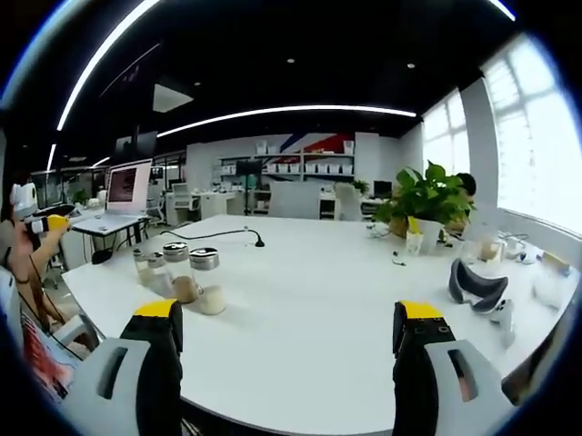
Between point (385, 258) and point (401, 243), the greater distance from the camera belongs to point (401, 243).
Between point (185, 264) and the potted plant at (435, 195), the one closer to the camera is point (185, 264).
Given point (334, 320) and point (351, 364), the farther one from the lens is point (334, 320).
The camera is separated from point (448, 197) by 0.530 meters.
From where the picture was taken, point (160, 153) is about 5.019 meters away.
distance from point (160, 153) to the potted plant at (435, 195) is roughly 6.838 meters
Point (448, 197) and point (385, 258) are 0.346 meters apart.
